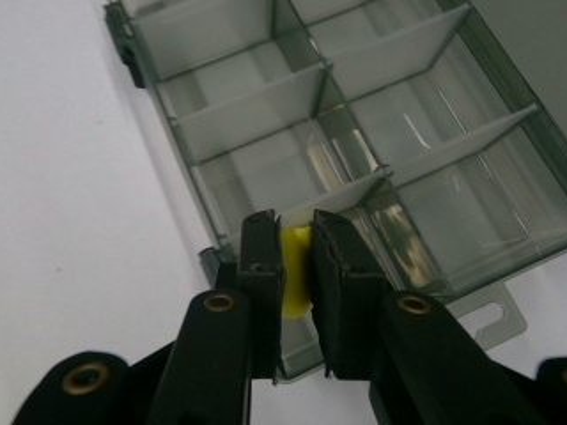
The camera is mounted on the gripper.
Estimate how far from the lens the spot at (x=229, y=300) is.
[1] 3 inches [2] 5 inches
-> 1
distance from camera to the spot at (x=254, y=29)?
[1] 3 inches [2] 7 inches [3] 15 inches [4] 32 inches
-> 2
Straight-line distance, the spot at (x=319, y=408) to the spot at (x=229, y=300)?
[1] 1 inch [2] 4 inches [3] 2 inches
-> 2
quick q: the spot at (x=204, y=101) under 18 inches from the cam?
[1] Yes [2] No
-> 1
Work out which of the spot at (x=420, y=183) and the spot at (x=319, y=408) is closer to the camera.
[1] the spot at (x=420, y=183) [2] the spot at (x=319, y=408)
-> 2
